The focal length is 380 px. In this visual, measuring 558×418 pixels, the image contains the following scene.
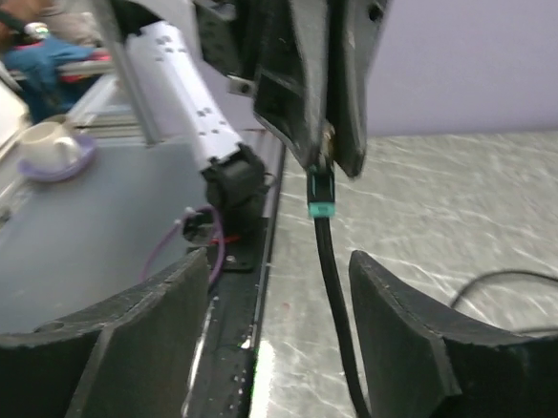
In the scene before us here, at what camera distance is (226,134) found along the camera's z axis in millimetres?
532

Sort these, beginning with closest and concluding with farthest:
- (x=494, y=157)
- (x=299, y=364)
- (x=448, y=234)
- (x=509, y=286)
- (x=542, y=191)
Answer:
(x=299, y=364) < (x=509, y=286) < (x=448, y=234) < (x=542, y=191) < (x=494, y=157)

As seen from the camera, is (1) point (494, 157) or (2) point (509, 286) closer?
(2) point (509, 286)

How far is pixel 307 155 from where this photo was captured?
0.15 metres

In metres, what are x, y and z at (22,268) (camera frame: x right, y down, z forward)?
(-0.428, 0.100, 0.634)

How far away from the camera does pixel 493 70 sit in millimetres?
712

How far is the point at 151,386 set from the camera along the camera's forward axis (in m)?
0.09

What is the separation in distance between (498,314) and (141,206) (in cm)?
60.8

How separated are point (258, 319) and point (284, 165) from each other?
345mm

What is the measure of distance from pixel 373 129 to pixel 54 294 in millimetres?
675

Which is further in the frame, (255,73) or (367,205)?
(367,205)

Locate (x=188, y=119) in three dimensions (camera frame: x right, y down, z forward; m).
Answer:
(-0.123, -0.122, 0.516)

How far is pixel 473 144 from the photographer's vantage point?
738 millimetres

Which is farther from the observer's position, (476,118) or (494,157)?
(476,118)

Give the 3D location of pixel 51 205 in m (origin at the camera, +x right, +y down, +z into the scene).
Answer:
(-0.448, -0.007, 0.748)

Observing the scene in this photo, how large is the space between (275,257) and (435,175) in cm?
33.9

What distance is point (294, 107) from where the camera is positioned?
0.18m

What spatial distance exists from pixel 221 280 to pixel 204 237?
95 millimetres

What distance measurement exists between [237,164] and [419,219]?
311 mm

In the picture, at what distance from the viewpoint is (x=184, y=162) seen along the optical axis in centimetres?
79.8

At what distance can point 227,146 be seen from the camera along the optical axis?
1.738ft

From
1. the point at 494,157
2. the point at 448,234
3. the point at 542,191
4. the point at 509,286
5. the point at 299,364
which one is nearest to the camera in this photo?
the point at 299,364

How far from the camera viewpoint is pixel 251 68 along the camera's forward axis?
0.714 ft
